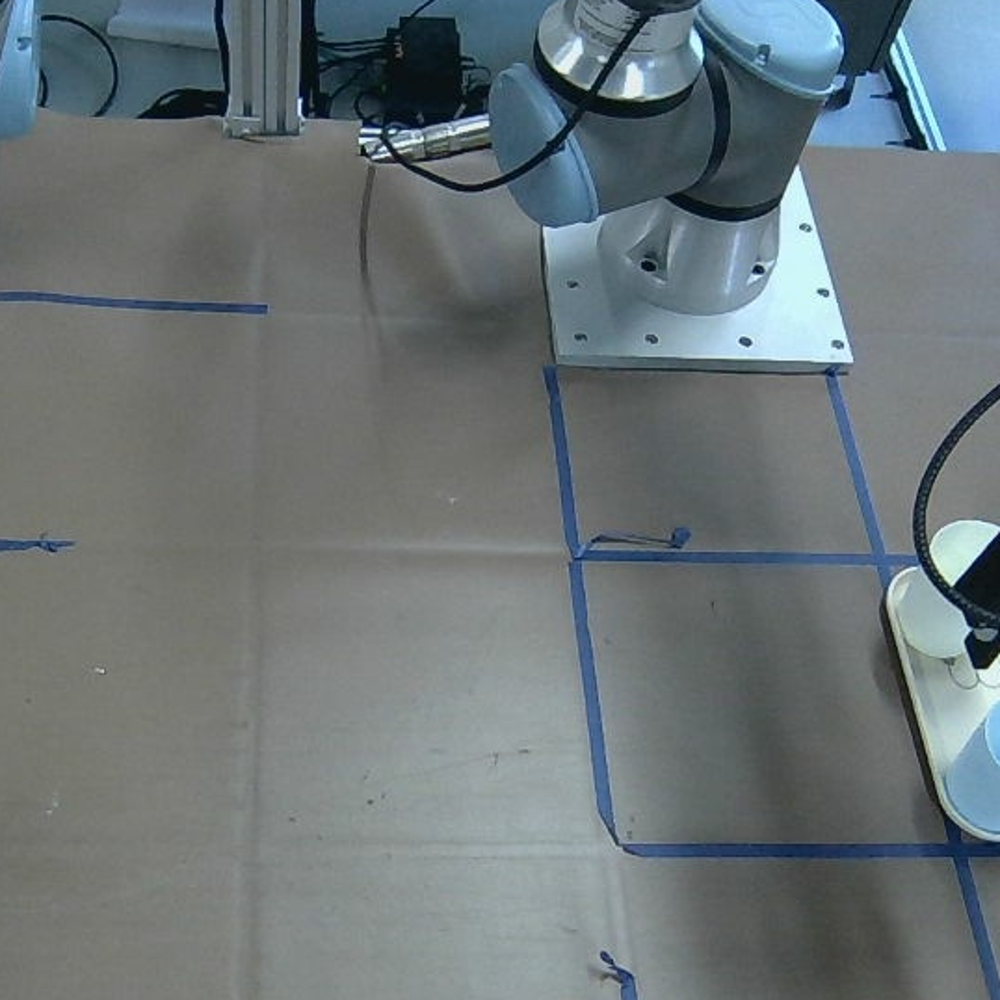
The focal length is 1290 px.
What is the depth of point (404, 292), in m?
1.108
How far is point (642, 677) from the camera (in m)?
0.935
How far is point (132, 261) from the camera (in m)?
1.112
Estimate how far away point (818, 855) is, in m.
0.868
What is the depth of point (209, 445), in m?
1.015
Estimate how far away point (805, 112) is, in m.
0.956
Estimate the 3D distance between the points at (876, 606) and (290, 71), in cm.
67.4
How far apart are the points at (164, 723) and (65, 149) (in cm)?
58.8
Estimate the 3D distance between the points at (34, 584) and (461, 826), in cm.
35.8
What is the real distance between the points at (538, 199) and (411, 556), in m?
0.276
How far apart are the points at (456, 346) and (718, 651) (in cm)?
34.2
